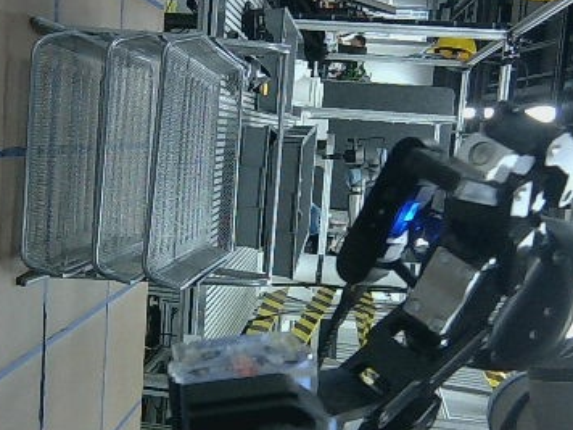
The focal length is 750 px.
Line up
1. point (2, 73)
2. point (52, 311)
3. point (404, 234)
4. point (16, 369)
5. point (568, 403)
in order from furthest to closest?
point (52, 311) > point (16, 369) > point (2, 73) > point (568, 403) > point (404, 234)

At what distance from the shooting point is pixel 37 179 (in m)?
0.790

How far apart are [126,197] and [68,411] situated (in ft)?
1.172

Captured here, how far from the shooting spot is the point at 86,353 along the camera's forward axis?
105.3cm

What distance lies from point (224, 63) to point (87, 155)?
236mm

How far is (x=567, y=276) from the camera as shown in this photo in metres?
0.350

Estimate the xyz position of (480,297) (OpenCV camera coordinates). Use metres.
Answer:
(0.077, 0.033, 0.304)

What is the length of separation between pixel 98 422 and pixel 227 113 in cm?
51.7

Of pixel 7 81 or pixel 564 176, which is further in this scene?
pixel 7 81

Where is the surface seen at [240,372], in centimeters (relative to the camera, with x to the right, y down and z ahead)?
(-1.0, 3.6, 16.9)

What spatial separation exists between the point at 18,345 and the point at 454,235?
2.159 ft

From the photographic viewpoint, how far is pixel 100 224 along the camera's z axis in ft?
2.534

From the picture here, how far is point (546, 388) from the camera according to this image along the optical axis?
1.403 feet

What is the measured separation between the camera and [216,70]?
98.2cm

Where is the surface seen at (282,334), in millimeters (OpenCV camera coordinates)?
(-1, 31, 192)

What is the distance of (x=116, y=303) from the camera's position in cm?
117.3

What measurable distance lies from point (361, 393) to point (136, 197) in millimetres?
578

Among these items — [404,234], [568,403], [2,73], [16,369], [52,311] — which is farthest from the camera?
[52,311]

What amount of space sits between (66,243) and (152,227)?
0.129m

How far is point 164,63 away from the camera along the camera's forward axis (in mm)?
726

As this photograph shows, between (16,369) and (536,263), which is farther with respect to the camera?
(16,369)

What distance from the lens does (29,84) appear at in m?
0.757

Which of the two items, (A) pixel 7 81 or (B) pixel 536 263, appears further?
(A) pixel 7 81
